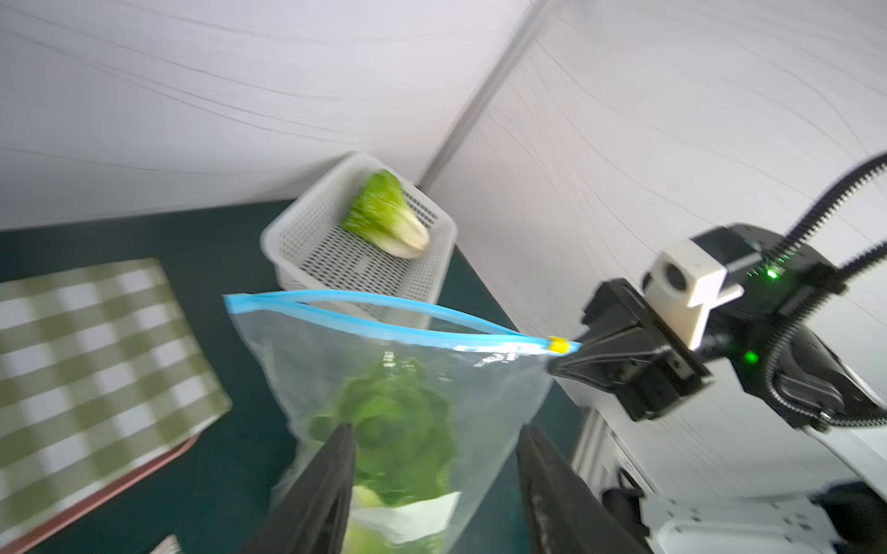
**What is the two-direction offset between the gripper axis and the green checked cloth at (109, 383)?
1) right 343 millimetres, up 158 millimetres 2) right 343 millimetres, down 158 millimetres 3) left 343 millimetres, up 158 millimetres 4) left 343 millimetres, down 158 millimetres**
4)

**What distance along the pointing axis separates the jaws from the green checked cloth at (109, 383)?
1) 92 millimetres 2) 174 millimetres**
2)

